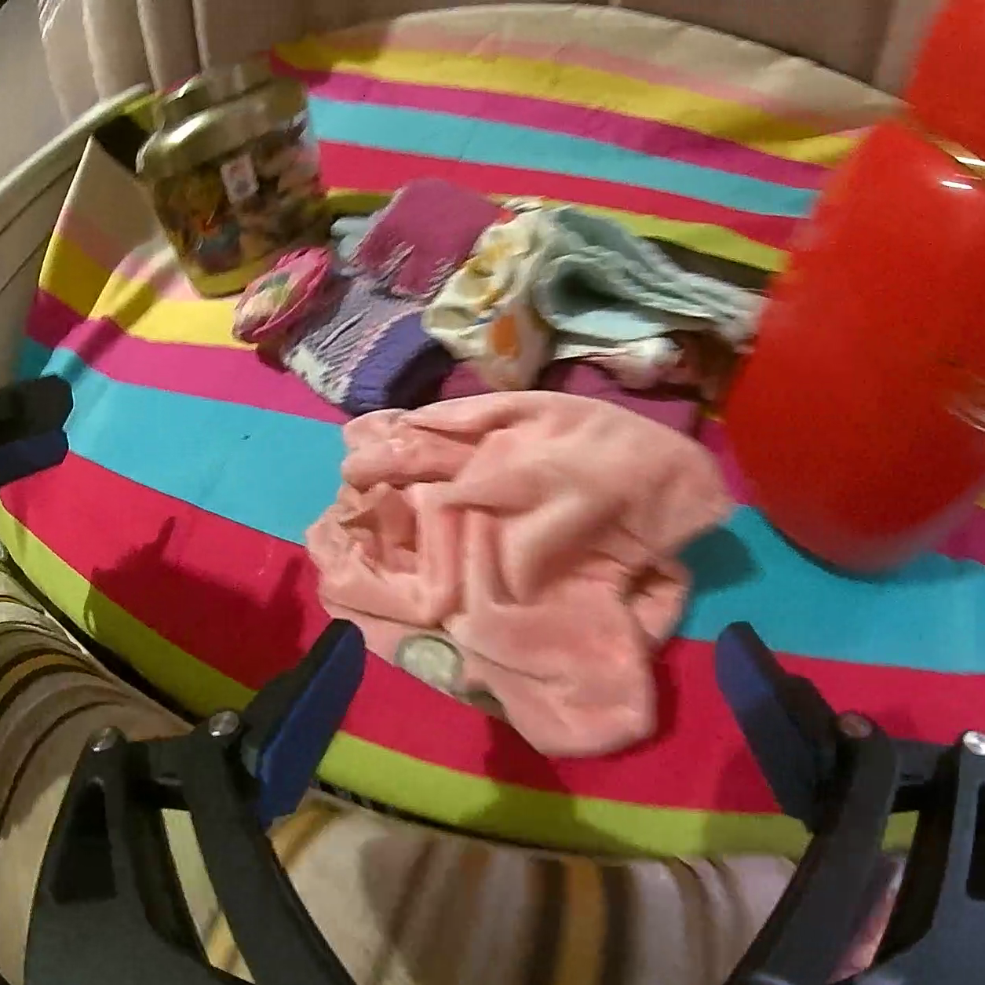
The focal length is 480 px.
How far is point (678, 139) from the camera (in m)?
0.383
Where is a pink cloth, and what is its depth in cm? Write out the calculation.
Position in the image: (523, 529)
Endpoints: (458, 693), (562, 394)
Size in the image = √((562 − 458)² + (693 − 394)²) = 317 px
Real size ≈ 11.3 cm
Distance from the camera = focal length × real size ÷ size in the image = 480 × 11.3 ÷ 317 = 17.1 cm
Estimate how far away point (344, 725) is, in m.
0.158
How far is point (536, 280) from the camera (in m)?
0.194
